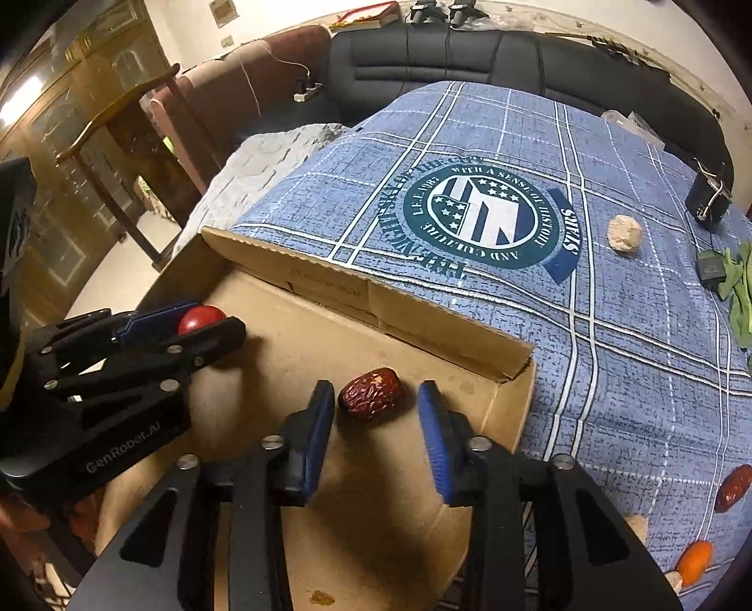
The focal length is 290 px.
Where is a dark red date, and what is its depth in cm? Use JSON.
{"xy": [374, 393], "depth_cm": 11.5}
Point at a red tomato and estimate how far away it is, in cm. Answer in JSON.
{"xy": [199, 317], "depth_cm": 13.3}
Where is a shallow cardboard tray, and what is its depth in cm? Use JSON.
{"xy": [377, 542], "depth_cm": 9.6}
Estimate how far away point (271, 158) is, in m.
0.657
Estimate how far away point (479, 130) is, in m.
0.250
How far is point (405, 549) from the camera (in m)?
0.093
